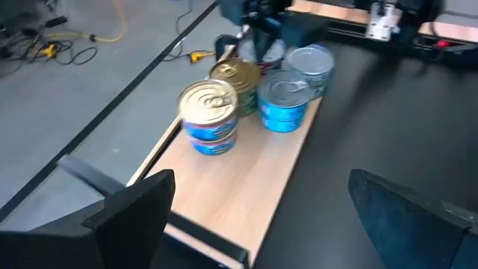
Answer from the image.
To reach the blue tin at (210, 148), the hand has to go left.
The gripper's vertical error to the silver-lidded tin at (271, 62), expressed in its own frame, is 3.4 centimeters up.
For alignment with the gold-lidded round tin at (237, 71), the direction of travel is left.
